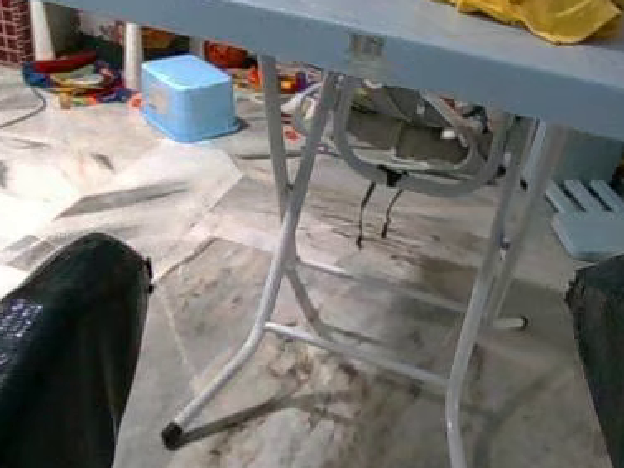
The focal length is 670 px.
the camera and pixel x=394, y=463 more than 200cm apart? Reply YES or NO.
NO.
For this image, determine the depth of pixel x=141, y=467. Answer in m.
1.011m, roughly.
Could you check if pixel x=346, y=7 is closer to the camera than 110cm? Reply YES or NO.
YES.
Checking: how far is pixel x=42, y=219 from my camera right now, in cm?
Roughly 156.2cm from the viewpoint.
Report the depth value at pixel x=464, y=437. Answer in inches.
44.8in or so.
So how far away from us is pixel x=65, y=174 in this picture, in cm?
175.1cm from the camera.
